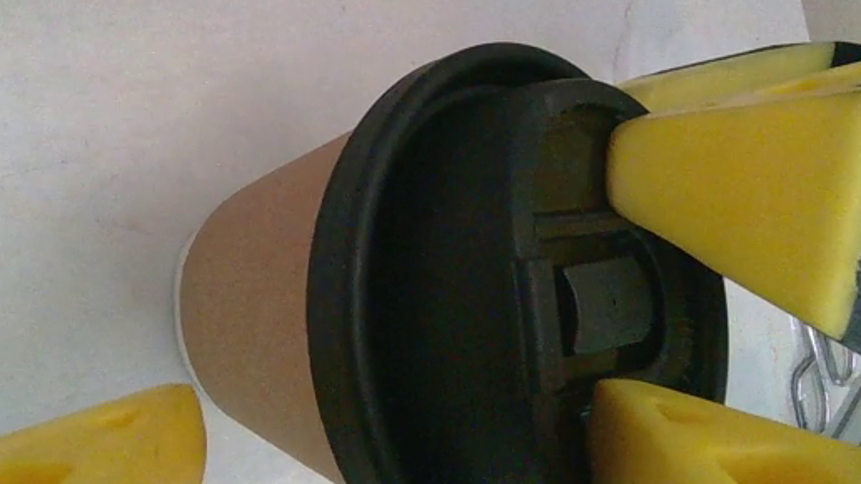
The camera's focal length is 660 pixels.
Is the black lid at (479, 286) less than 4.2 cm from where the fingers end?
Yes
